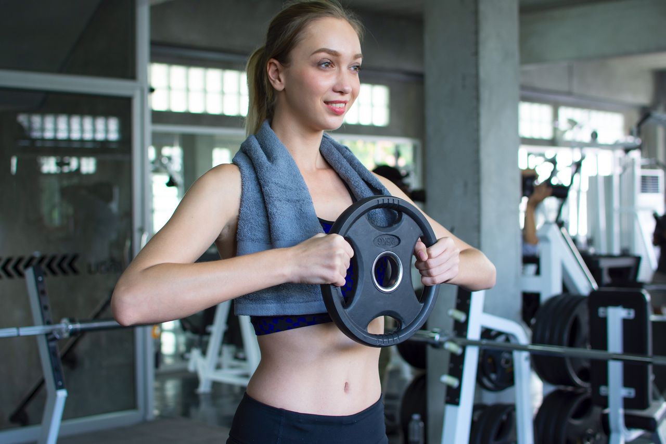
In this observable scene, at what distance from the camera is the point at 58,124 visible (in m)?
4.20

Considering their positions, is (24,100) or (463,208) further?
(24,100)

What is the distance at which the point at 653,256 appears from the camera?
32.9 feet

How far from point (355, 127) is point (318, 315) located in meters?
8.64

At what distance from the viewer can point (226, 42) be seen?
26.4ft

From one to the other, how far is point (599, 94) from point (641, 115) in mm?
1539

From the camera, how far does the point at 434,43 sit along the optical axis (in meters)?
3.49

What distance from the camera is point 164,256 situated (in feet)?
3.14

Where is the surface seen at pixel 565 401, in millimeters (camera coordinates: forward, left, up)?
(3262, -1119, -862)

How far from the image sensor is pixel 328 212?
3.93 feet

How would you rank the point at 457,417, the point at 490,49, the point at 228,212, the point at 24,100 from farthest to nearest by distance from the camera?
the point at 24,100 > the point at 490,49 > the point at 457,417 > the point at 228,212

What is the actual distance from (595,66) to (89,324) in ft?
38.6

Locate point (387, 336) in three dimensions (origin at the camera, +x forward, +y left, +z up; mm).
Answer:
(1038, -83, -175)

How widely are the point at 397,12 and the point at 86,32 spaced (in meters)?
6.05

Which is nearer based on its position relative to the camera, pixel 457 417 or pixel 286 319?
pixel 286 319

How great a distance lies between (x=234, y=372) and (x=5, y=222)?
6.92 ft

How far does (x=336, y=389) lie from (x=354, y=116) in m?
8.64

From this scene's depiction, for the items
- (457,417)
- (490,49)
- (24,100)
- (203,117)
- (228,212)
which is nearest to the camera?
(228,212)

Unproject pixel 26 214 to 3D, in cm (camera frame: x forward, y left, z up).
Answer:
(408, 184, 4)

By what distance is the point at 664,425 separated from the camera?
4.16m

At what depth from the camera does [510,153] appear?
3445 mm

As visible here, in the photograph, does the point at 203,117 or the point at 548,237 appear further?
the point at 203,117

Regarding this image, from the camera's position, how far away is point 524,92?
11.2m
